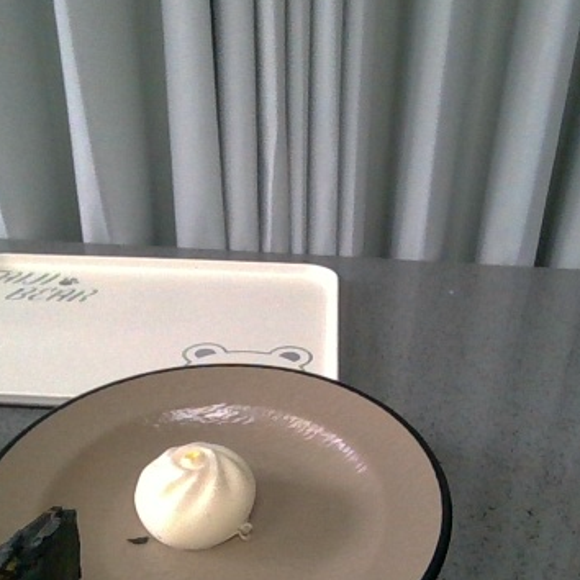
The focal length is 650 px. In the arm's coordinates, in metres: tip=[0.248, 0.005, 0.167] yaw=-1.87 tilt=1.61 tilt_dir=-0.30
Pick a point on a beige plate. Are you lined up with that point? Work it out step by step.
Beige plate: pixel (359, 505)
Where the gripper would land, going straight down: below the picture
Error right in the picture: about 0.029 m
Error up in the picture: about 0.182 m
Picture right, in the arm's axes = (cos(yaw), sin(yaw)) = (cos(-1.87), sin(-1.87)) = (-0.295, -0.956)
Picture up, in the arm's axes = (-sin(yaw), cos(yaw)) = (0.956, -0.295)
Move = error right * picture right + error up * picture up = 0.029 * (-0.295, -0.956) + 0.182 * (0.956, -0.295) = (0.165, -0.081) m
New position = tip + move = (0.248, 0.005) + (0.165, -0.081) = (0.413, -0.076) m
Distance to move = sqrt(0.165^2 + (-0.081)^2) = 0.184 m
Lined up (within 0.02 m)? 0.184 >= 0.02, so no
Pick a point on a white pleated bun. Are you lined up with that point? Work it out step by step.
White pleated bun: pixel (195, 495)
Where the gripper would land, going straight down: below the picture
Error right in the picture: about -0.050 m
Error up in the picture: about 0.161 m
Picture right, in the arm's axes = (cos(yaw), sin(yaw)) = (cos(-1.87), sin(-1.87)) = (-0.295, -0.956)
Picture up, in the arm's axes = (-sin(yaw), cos(yaw)) = (0.956, -0.295)
Move = error right * picture right + error up * picture up = -0.050 * (-0.295, -0.956) + 0.161 * (0.956, -0.295) = (0.169, 0.000) m
New position = tip + move = (0.248, 0.005) + (0.169, 0.000) = (0.417, 0.005) m
Distance to move = sqrt(0.169^2 + 0.000^2) = 0.169 m
Lined up (within 0.02 m)? 0.169 >= 0.02, so no
